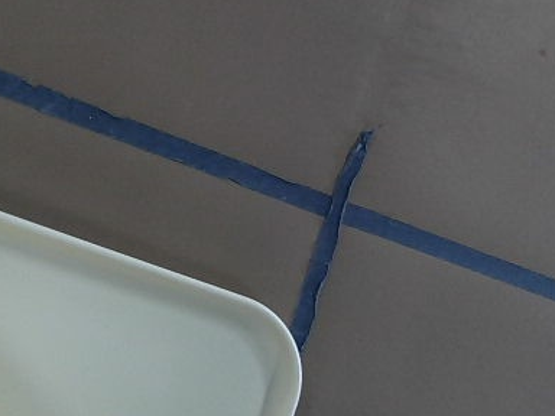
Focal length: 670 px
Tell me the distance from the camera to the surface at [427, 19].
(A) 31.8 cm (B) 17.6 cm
(A) 31.8 cm
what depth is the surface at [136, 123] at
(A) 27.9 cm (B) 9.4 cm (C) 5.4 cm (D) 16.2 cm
(A) 27.9 cm
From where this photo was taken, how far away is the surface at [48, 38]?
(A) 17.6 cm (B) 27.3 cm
(B) 27.3 cm
